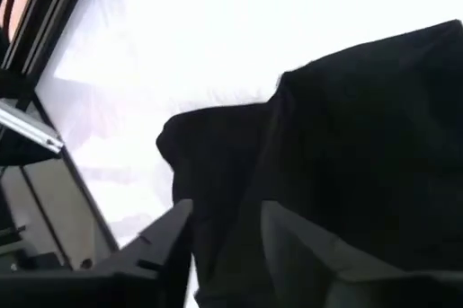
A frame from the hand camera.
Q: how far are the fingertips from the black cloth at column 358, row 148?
Around 0.153 m to the black cloth at column 358, row 148.
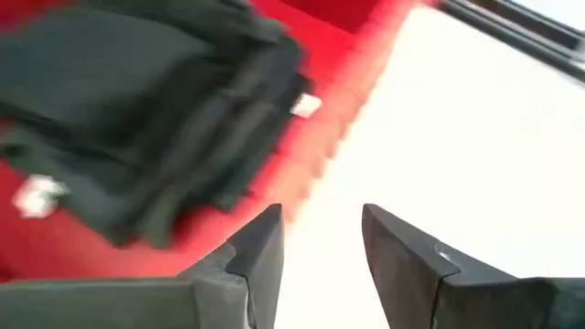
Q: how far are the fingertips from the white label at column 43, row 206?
Around 0.385 m to the white label at column 43, row 206.
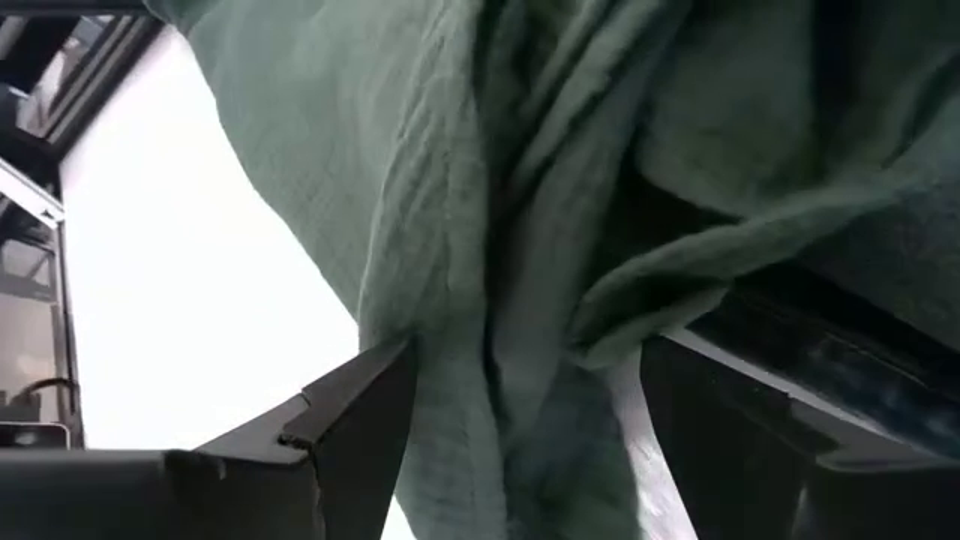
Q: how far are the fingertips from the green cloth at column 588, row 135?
Around 0.049 m to the green cloth at column 588, row 135.
